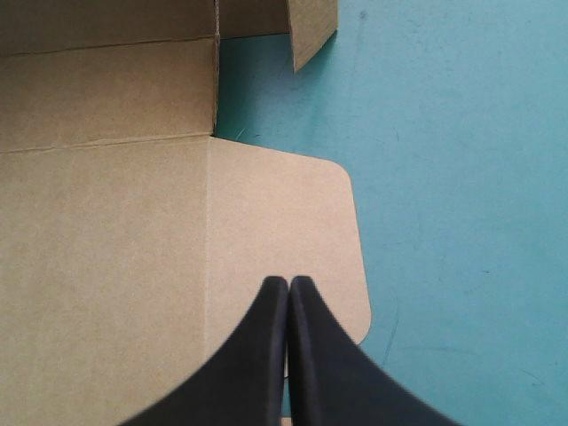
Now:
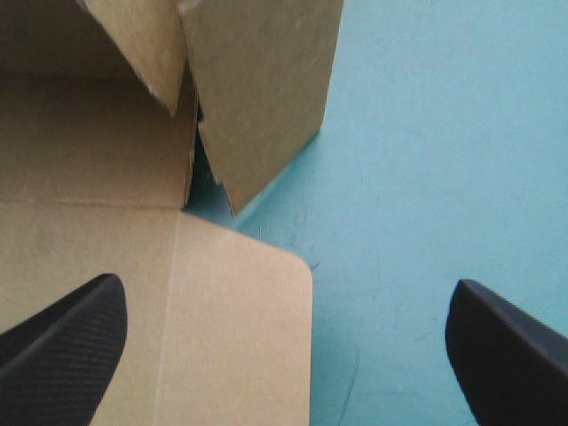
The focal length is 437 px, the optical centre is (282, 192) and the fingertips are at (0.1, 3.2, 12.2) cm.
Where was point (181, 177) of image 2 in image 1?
[207, 108]
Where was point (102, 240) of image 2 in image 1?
[136, 170]
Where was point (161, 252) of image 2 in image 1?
[195, 173]
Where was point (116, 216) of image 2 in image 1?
[148, 148]
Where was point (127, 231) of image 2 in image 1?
[160, 159]
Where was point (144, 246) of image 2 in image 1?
[178, 170]
